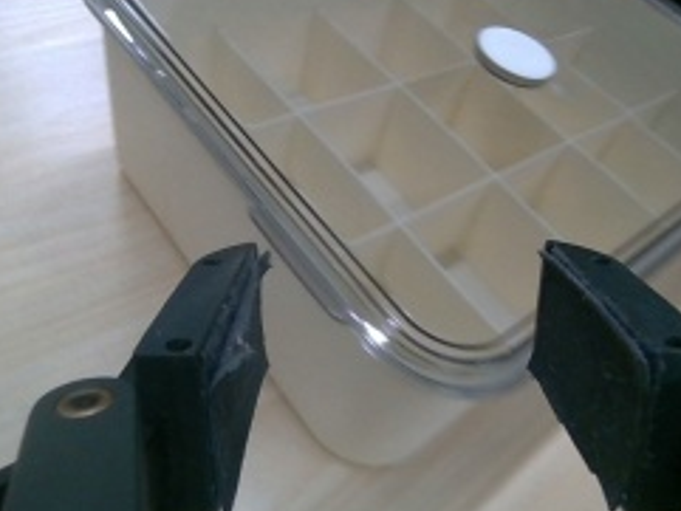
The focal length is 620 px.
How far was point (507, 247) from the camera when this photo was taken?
26.0 cm

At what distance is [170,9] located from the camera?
24.7 centimetres

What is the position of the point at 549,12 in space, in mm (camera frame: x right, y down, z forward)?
(127, -147, 369)

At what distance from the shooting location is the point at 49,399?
6.9 centimetres

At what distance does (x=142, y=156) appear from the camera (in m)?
0.238

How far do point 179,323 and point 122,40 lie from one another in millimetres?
155

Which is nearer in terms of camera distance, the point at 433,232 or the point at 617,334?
the point at 617,334

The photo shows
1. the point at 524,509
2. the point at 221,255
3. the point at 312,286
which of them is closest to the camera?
the point at 221,255

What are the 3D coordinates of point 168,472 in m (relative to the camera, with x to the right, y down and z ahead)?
(-0.021, 0.026, 0.074)

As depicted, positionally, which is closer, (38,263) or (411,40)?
(38,263)

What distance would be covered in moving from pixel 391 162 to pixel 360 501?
6.19 inches

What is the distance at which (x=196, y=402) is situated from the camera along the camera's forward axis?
2.82 inches

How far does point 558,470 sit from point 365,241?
0.386ft

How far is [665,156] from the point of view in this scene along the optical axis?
30.8 centimetres

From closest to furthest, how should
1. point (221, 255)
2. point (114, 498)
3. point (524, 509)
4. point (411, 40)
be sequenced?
1. point (114, 498)
2. point (221, 255)
3. point (524, 509)
4. point (411, 40)

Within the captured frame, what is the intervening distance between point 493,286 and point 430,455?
3.24 inches

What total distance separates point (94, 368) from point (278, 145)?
0.109 meters

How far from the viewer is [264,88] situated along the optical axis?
10.06 inches

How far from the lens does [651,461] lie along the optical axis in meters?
0.073

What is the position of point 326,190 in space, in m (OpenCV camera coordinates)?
(-0.006, -0.026, 0.248)

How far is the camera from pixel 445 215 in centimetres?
24.4

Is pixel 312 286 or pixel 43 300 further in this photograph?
pixel 43 300

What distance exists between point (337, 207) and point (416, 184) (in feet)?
0.193
